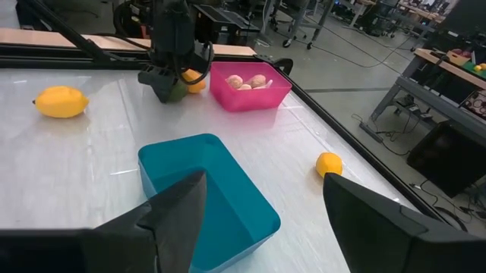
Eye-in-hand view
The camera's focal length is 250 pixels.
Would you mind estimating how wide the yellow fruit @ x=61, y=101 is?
approximately 53 millimeters
